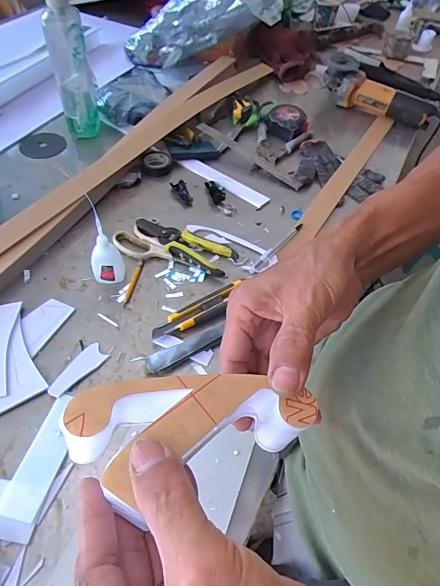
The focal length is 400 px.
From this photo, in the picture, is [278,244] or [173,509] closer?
[173,509]

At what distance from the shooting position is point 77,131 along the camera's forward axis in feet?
2.62

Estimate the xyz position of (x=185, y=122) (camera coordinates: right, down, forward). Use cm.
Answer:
(-7.1, -34.6, 80.9)

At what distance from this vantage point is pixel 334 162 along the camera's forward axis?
810 millimetres

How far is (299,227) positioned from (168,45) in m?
0.64

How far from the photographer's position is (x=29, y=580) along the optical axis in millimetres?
364

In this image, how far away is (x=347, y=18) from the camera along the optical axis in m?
1.23

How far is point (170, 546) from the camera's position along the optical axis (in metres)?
0.16

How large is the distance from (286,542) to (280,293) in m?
0.31

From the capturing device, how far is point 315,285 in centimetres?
25.2

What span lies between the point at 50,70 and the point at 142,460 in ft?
3.08

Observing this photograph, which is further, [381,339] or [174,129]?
[174,129]

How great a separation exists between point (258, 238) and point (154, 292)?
0.664 feet

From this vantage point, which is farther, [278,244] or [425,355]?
[278,244]

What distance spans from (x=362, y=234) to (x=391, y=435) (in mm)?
138

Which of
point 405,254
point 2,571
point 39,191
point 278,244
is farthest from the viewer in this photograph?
point 39,191

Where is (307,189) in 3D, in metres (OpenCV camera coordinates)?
(0.167, -0.196, 0.757)

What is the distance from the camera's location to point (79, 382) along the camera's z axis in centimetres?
48.5

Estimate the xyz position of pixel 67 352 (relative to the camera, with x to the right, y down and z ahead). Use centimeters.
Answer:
(-19.6, 7.7, 51.3)

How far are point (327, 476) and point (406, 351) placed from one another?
0.11 meters

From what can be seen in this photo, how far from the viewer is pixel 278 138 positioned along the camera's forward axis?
2.778ft

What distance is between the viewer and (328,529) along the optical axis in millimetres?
301

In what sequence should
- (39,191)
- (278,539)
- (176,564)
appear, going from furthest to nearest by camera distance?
(39,191) → (278,539) → (176,564)
